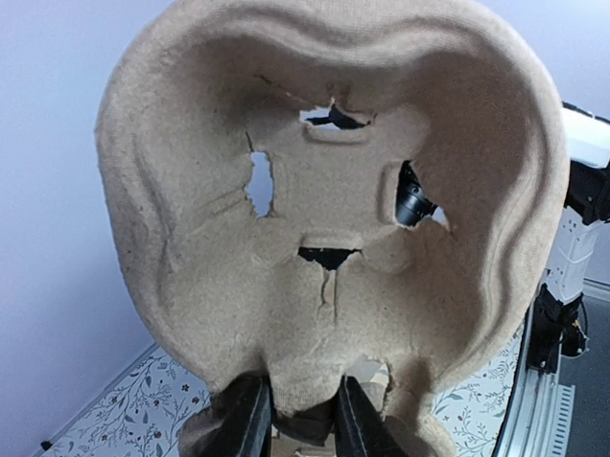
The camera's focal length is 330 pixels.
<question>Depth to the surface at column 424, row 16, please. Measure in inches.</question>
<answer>Around 1.9 in.</answer>
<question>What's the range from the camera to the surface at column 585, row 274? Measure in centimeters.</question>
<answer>Around 40.6 cm.</answer>
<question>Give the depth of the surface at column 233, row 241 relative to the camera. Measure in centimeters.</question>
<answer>Around 9.4 cm.</answer>
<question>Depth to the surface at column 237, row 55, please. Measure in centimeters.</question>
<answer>Around 6.1 cm.</answer>
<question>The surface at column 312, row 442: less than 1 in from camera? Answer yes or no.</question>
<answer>No.</answer>
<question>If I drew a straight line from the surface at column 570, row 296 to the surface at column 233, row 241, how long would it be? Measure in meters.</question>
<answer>Around 0.595 m.</answer>
